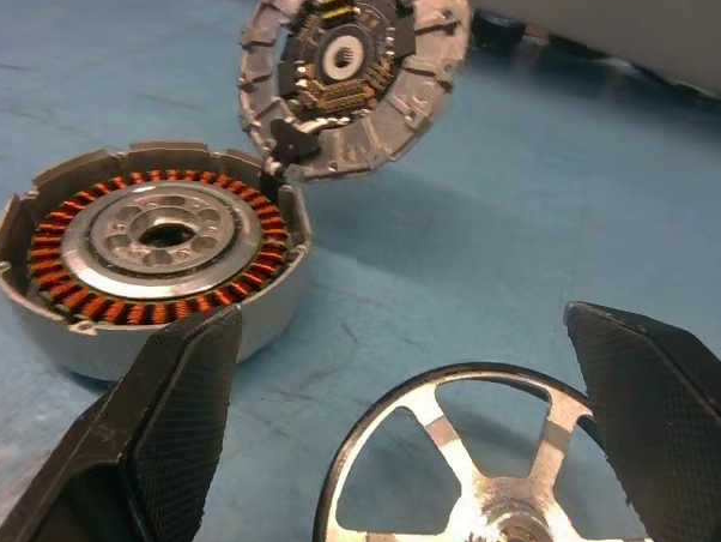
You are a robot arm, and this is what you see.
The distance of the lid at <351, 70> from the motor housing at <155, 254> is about 10.0 cm.
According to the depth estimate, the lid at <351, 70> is 18.0 cm from the camera.
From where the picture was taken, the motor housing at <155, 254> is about 14.7 cm away.
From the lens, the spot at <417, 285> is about 19.8 cm away.
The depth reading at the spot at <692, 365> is 7.0 cm.
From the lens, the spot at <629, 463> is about 8.1 cm away.
